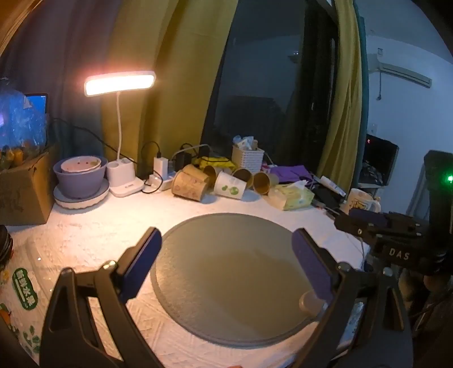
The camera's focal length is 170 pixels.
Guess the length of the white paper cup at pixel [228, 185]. ~8.4 centimeters
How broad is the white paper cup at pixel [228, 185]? ~6.0 centimeters
